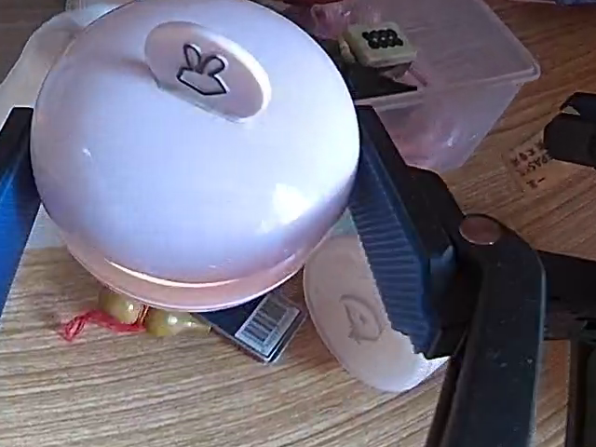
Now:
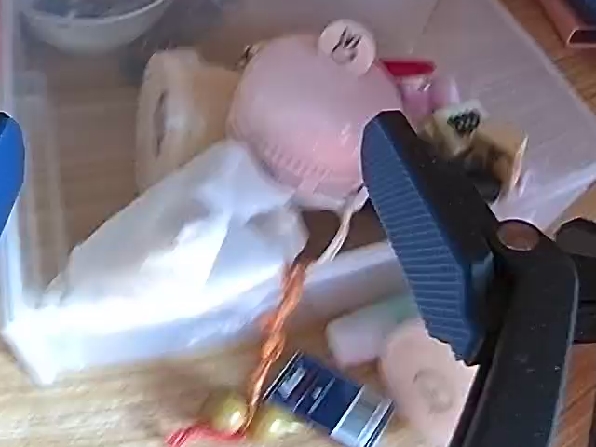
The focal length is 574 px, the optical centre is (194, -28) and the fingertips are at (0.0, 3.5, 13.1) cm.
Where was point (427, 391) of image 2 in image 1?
[353, 316]
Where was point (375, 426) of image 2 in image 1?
[281, 334]
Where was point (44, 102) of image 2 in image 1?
out of view
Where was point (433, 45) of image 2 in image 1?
out of view
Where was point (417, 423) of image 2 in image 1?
[333, 343]
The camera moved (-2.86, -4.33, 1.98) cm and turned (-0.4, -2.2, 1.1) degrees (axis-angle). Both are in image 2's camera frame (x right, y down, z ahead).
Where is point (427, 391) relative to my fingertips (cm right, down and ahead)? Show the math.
Same point in image 1: (353, 316)
Lens distortion: too large to triangulate
Depth ≈ 15.8 cm
Right of the camera ≈ 8.7 cm
Down from the camera ≈ 15.6 cm
From the fingertips = (right, down, depth) - fingertips = (8.7, 15.6, 15.8) - (0.0, 3.5, 13.1) = (8.7, 12.1, 2.7) cm
Between the fingers? no
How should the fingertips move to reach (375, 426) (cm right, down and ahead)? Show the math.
Same point in image 1: (281, 334)
Lens distortion: too large to triangulate
Depth ≈ 16.4 cm
Right of the camera ≈ 7.1 cm
Down from the camera ≈ 17.8 cm
From the fingertips = (right, down, depth) - fingertips = (7.1, 17.8, 16.4) - (0.0, 3.5, 13.1) = (7.1, 14.3, 3.3) cm
Between the fingers? no
